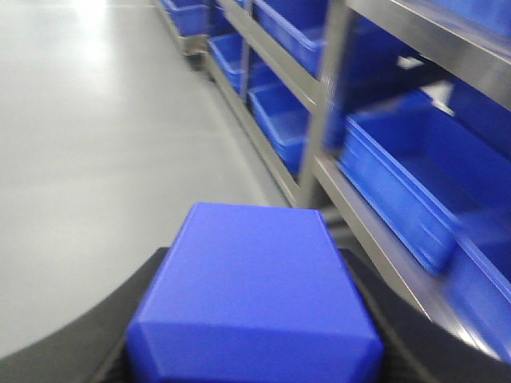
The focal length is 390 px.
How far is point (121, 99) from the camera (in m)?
2.167
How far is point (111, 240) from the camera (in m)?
1.391
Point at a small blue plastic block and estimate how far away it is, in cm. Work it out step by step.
Location: (252, 301)
Opposite edges: (147, 293), (357, 293)
Size in the image = 357 - 147 = 210 px
Actual size ~ 4.8 cm
Depth = focal length * actual size / size in the image = 390 * 4.8 / 210 = 8.9 cm
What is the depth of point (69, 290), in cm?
122.7
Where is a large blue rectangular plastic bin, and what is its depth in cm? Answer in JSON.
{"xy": [421, 169], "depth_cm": 120.4}
